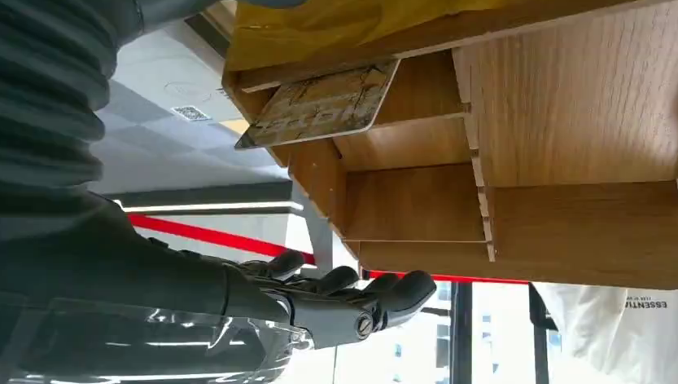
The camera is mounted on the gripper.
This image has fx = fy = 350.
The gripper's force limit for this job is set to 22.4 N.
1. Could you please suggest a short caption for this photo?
Robot hand beside wooden compartments
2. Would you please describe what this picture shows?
A black robotic hand reaches in from the left near a wooden structure with compartments, where a thin, patterned card-like item rests at an angle, with bright windows and white fabric bearing printed text in the background.
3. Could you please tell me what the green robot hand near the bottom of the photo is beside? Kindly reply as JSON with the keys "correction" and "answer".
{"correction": "The robot hand is black, not green.", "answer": "It is beside a wooden structure with compartments."}
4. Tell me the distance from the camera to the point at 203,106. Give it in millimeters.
269 mm or so.
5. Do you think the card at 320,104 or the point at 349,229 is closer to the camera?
It looks like the card at 320,104 is nearer.
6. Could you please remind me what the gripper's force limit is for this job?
The gripper's force limit for this job is 22.4 N.
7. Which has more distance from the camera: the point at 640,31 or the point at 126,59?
It's the point at 126,59.
